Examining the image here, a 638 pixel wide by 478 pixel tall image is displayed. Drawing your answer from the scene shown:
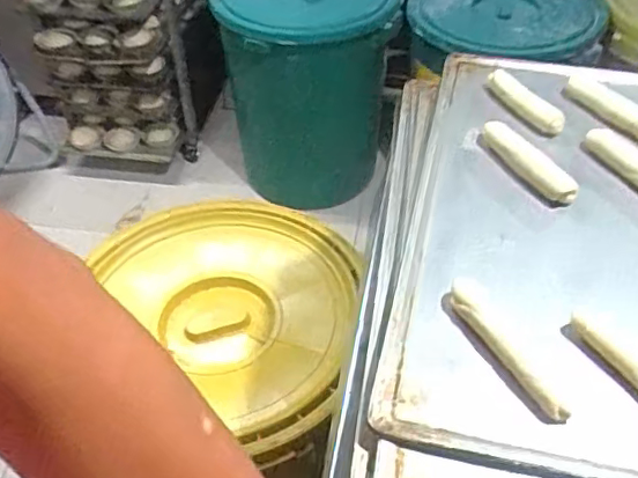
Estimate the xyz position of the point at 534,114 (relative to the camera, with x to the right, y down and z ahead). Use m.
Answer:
(0.198, -0.115, 0.618)

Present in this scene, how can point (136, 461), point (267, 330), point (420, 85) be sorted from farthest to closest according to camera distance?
point (267, 330) > point (420, 85) > point (136, 461)

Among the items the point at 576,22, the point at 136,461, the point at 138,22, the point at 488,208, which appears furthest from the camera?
the point at 138,22

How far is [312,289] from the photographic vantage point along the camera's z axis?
3.108 feet

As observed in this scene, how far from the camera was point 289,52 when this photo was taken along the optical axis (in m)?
1.504

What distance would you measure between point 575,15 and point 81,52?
1.199 meters

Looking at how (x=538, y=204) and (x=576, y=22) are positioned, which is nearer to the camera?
(x=538, y=204)

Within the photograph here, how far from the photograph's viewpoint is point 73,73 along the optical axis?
1.799m

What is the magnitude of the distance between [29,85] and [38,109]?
0.241 ft

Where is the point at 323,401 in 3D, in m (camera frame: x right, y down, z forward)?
(0.005, 0.196, 0.819)

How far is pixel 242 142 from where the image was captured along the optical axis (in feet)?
6.217

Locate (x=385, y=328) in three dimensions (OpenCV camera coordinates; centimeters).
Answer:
(4.5, 6.0, 45.4)

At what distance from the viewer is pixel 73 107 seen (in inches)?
73.70

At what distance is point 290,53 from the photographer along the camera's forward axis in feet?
4.937

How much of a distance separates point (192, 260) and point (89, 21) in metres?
0.942

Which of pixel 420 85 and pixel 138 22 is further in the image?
pixel 138 22

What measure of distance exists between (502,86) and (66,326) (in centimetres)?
51.8

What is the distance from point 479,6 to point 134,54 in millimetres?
858

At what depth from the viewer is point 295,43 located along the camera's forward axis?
1501 mm

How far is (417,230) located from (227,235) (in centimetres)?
56.4

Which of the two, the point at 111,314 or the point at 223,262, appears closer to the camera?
the point at 111,314

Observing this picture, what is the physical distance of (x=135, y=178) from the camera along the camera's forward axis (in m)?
1.939

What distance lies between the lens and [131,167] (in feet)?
6.308
